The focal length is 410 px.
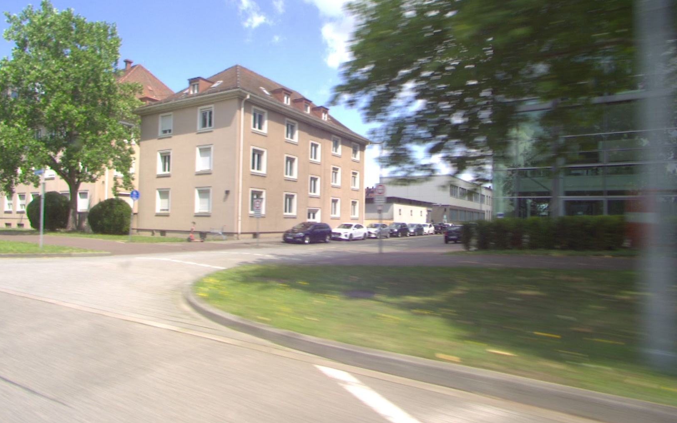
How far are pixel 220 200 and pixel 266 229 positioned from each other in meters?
4.12

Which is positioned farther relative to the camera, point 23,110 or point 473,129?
point 23,110

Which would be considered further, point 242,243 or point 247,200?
point 247,200

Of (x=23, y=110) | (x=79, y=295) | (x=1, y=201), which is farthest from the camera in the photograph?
(x=1, y=201)

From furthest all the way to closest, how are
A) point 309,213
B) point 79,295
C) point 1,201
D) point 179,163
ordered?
point 1,201 → point 309,213 → point 179,163 → point 79,295

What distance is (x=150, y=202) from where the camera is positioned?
33.4 metres

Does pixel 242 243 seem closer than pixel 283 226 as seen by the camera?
Yes

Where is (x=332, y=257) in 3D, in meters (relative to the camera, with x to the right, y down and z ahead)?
(-0.32, 2.07, 19.37)

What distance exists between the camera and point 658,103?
12.0 ft

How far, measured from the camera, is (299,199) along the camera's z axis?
115 feet

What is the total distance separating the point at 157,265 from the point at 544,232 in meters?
15.2

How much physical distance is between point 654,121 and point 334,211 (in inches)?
1482

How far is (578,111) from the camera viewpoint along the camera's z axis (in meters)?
12.8

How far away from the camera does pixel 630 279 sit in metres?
8.82

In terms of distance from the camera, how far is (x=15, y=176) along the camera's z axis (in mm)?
31250

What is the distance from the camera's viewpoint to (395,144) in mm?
8951

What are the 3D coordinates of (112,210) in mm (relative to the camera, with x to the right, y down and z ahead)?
(-18221, -76, 32656)

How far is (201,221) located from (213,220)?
121 centimetres

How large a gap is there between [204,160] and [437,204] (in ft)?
179

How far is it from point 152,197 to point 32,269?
2341cm

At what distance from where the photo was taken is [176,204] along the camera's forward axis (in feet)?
104

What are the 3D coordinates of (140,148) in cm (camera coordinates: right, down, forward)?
(-1798, -550, 3676)

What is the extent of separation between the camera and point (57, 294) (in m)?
7.55
